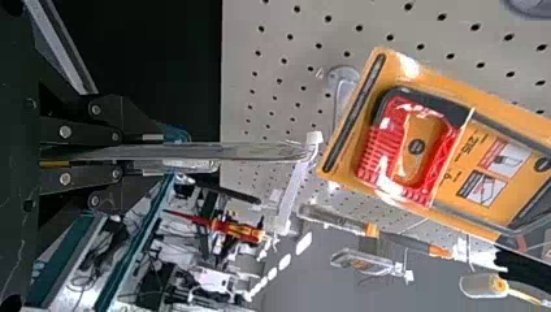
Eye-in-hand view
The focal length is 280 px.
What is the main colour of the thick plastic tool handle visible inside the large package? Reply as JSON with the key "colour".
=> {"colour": "red"}
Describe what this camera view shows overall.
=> A packaged tool hangs in front of a pale pegboard, with several other tools and items hanging around it. Dark mechanical gripper parts come in from the left edge. Behind them is a cluttered area with cables and assorted equipment.
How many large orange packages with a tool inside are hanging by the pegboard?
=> Just one
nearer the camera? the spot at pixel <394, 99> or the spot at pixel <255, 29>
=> The spot at pixel <394, 99>.
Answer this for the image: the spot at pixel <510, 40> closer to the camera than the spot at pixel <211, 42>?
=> Yep.
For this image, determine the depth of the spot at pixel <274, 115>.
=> 367 millimetres.
